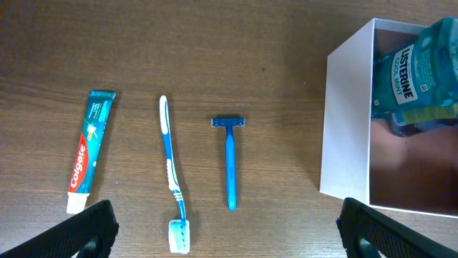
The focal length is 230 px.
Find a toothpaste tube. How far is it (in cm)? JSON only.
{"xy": [101, 97], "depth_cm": 28.4}
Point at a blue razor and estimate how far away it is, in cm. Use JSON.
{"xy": [227, 122], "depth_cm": 29.4}
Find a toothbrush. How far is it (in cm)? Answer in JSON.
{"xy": [179, 225], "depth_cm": 27.3}
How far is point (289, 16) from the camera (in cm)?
33.4
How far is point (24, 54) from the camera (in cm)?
29.3
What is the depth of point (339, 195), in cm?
25.9
